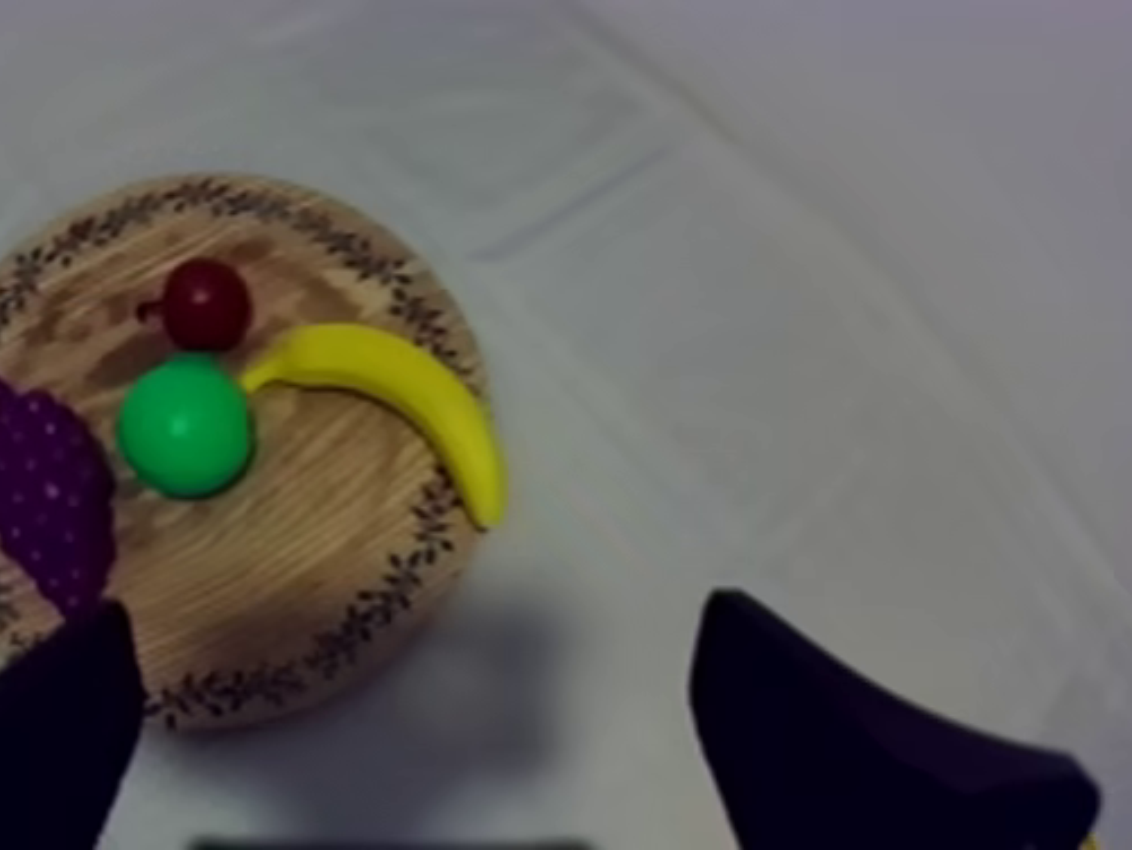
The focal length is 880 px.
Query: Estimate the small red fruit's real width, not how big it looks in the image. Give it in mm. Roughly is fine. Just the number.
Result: 49
